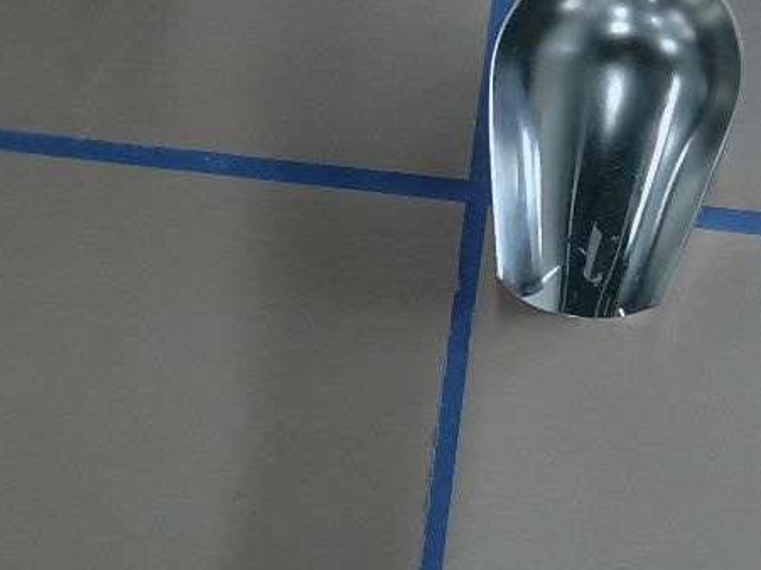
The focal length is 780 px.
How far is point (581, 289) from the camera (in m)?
0.33
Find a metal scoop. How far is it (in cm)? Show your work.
Position in the image: (616, 71)
Endpoints: (491, 86), (738, 86)
Apparent size = 738 − 491 = 247 px
Actual size ≈ 9.6 cm
Distance = focal length × actual size ÷ apparent size = 780 × 9.6 ÷ 247 = 30.3 cm
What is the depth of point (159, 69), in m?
0.36
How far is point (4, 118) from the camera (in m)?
0.37
